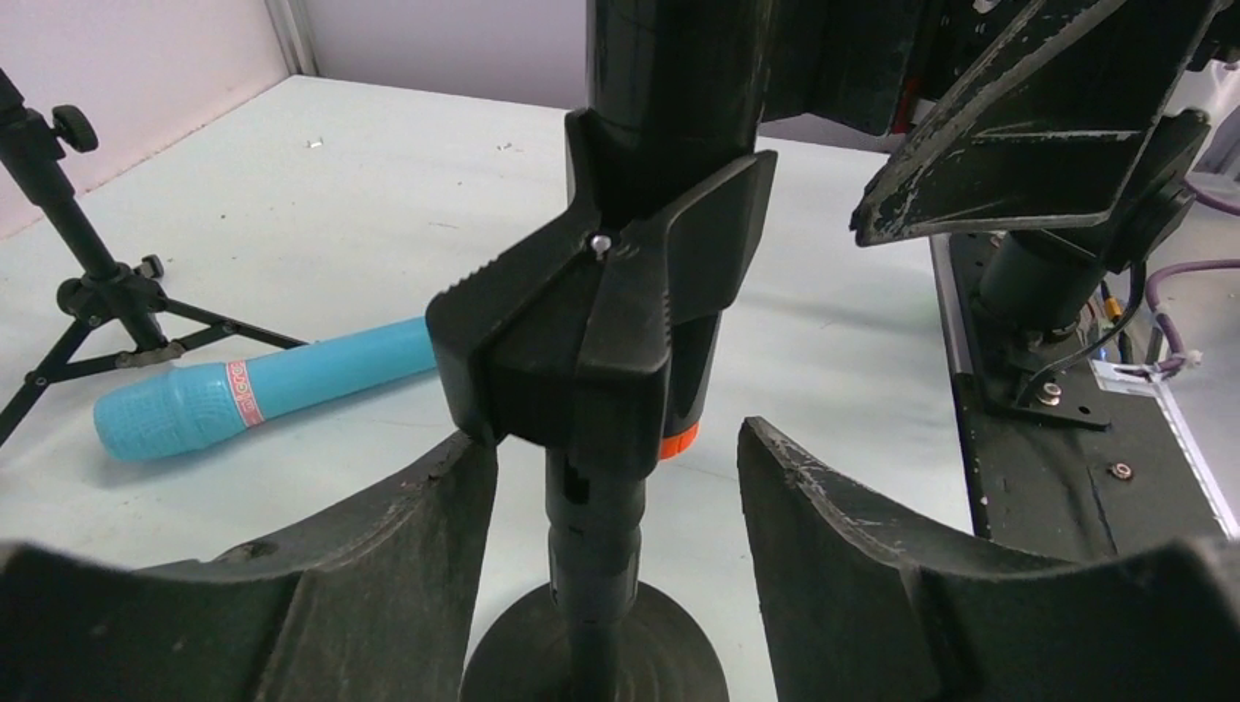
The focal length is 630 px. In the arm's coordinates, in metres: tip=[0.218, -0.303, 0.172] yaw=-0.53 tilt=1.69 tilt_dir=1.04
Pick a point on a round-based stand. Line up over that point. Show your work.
Round-based stand: pixel (668, 661)
Where the gripper would land: (617, 432)
Error right in the image ≈ 0.021 m
Error up in the image ≈ 0.008 m, after correcting for the viewing angle (in raw pixels, the point is below the landing spot)
Image right, in the arm's axes = (cos(yaw), sin(yaw)) = (cos(-0.53), sin(-0.53)) = (0.863, -0.506)
Image up, in the arm's axes = (-sin(yaw), cos(yaw)) = (0.506, 0.863)
Move = error right × image right + error up × image up = 0.021 × (0.863, -0.506) + 0.008 × (0.506, 0.863) = (0.022, -0.004) m
Target = tip + move = (0.218, -0.303) + (0.022, -0.004) = (0.240, -0.307) m
Distance to move = √(0.022² + (-0.004)²) = 0.022 m
Lined up to begin with (within 0.02 m)? 0.022 ≥ 0.02, so no
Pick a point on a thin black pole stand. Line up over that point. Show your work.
Thin black pole stand: pixel (114, 293)
Where the gripper would land: (617, 432)
Error right in the image ≈ -0.278 m
Error up in the image ≈ 0.176 m
Image right, in the arm's axes = (cos(yaw), sin(yaw)) = (cos(-0.53), sin(-0.53)) = (0.863, -0.506)
Image up, in the arm's axes = (-sin(yaw), cos(yaw)) = (0.506, 0.863)
Move = error right × image right + error up × image up = -0.278 × (0.863, -0.506) + 0.176 × (0.506, 0.863) = (-0.151, 0.293) m
Target = tip + move = (0.218, -0.303) + (-0.151, 0.293) = (0.067, -0.010) m
Distance to move = √((-0.151)² + 0.293²) = 0.330 m
Lined up to begin with (within 0.02 m)? 0.330 ≥ 0.02, so no
